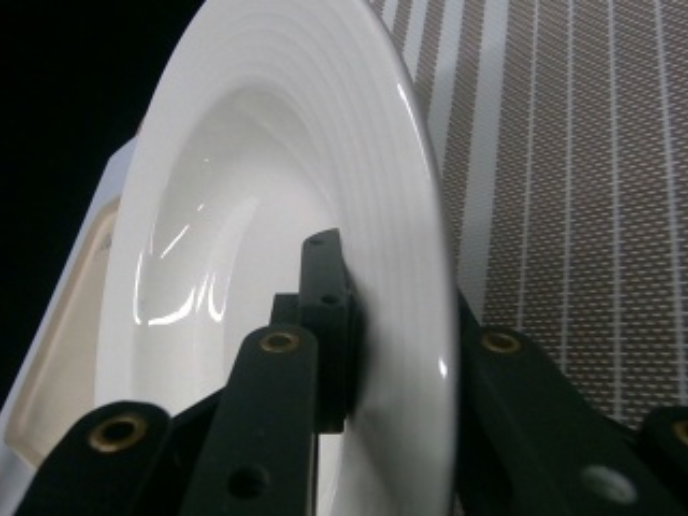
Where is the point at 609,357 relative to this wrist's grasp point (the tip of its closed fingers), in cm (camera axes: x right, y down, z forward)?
(6.2, 1.9, 0.7)

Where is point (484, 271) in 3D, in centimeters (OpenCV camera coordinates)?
(4.6, 0.5, 15.5)

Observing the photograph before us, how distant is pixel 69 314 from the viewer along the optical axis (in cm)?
49.4

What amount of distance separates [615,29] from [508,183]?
2.36 inches

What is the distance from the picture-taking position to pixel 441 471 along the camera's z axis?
6.4 cm

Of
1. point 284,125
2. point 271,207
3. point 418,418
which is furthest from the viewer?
point 271,207

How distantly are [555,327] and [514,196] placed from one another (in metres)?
0.048

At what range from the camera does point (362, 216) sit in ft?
0.278

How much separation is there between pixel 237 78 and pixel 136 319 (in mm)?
114

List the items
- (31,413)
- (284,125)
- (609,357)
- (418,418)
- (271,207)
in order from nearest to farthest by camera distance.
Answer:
(418,418), (609,357), (284,125), (271,207), (31,413)

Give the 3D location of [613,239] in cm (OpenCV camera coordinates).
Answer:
(7.4, -0.5, 13.0)

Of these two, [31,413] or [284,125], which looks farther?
[31,413]

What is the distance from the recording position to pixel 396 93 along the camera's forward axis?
7.7 centimetres

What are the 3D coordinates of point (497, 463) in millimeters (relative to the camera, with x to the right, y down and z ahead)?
(20, 27, 62)

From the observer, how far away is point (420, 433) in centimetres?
6.7

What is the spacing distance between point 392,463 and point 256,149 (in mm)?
128

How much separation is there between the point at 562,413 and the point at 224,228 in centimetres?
15.8

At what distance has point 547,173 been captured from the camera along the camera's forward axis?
153mm

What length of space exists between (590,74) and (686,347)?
0.306 ft

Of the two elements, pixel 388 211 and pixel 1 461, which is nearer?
pixel 388 211

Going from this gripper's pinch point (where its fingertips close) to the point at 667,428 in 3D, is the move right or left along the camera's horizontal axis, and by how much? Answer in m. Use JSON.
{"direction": "right", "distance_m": 0.034}

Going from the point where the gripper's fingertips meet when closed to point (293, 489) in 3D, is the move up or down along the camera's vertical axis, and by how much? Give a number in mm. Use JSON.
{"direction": "down", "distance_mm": 17}

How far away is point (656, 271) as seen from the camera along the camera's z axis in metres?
0.120

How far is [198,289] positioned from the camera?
20.0 centimetres

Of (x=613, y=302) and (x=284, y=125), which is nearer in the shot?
(x=613, y=302)

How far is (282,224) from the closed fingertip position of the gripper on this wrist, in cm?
6.2

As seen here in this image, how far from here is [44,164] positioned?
3.569 ft
